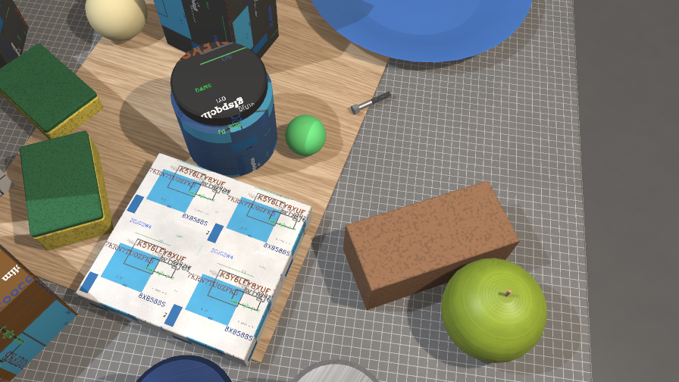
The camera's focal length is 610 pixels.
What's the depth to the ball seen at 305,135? 57.3 centimeters.
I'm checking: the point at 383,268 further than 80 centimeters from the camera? Nope.
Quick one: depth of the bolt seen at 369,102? 62.9 centimeters.
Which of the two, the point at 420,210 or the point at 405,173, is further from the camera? The point at 405,173.
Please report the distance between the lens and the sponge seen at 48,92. 59.7 centimeters.
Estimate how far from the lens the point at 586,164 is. 137.9 centimeters.
